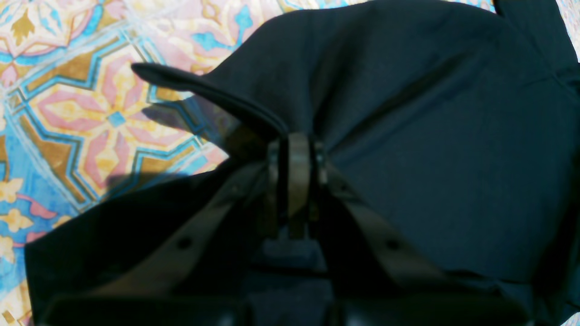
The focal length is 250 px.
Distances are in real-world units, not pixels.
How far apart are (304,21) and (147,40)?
0.105 m

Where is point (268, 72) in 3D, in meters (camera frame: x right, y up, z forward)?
(-0.017, 0.061, 0.160)

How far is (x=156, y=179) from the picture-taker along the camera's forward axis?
0.152 meters

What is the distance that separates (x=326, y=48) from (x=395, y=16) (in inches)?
2.93

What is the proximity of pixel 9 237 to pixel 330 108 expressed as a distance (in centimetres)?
20.2

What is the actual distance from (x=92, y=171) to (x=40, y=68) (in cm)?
6.3

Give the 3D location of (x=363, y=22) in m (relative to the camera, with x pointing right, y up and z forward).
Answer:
(0.053, 0.109, 0.187)

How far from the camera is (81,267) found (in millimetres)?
129

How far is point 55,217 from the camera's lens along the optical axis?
0.136 meters

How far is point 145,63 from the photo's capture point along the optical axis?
0.492 ft

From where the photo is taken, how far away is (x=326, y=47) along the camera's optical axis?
17.9 centimetres

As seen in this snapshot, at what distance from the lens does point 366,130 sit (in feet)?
0.625

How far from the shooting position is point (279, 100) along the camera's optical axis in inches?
6.12

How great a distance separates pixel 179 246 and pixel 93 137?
12.3 centimetres

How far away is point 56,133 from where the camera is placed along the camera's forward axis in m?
0.137

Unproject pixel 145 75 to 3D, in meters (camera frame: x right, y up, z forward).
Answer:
(-0.090, 0.055, 0.149)

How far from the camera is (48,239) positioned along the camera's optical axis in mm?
131

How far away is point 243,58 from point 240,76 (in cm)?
1.3
